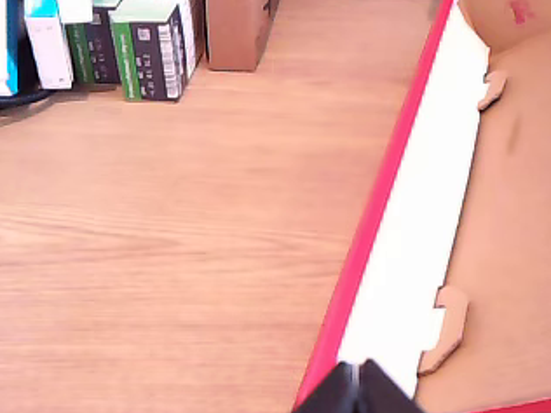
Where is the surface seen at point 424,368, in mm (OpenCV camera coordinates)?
(51, 56, 266)

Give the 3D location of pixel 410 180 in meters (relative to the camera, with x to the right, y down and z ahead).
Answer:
(0.055, -0.011, 0.319)

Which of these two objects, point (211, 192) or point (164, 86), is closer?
point (211, 192)

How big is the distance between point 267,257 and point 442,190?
8.2 centimetres

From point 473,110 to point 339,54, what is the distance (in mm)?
136

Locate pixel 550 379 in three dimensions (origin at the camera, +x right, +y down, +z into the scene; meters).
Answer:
(0.083, 0.052, 0.233)

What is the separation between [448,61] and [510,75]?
0.044m

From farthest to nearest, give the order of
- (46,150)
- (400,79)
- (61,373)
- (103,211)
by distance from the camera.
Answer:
(400,79), (46,150), (103,211), (61,373)

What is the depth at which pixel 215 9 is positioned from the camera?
48.5 centimetres

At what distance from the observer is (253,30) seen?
1.609 ft

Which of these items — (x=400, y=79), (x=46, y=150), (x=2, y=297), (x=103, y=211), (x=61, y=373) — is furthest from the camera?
(x=400, y=79)

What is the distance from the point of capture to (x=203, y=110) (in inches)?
18.12

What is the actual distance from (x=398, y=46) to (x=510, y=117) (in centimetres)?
15.3

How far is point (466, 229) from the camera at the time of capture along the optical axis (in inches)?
13.01

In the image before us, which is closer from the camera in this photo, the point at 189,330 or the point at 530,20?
the point at 189,330

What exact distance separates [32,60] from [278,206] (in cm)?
19.5

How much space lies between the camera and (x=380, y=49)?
0.520 meters

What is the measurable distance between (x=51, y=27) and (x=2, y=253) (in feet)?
0.482

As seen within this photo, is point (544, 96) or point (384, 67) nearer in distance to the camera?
point (544, 96)

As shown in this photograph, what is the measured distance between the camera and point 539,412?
0.606 ft

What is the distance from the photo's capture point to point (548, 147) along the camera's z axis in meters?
0.345

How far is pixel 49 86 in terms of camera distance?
0.468m

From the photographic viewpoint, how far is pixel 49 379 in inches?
11.56
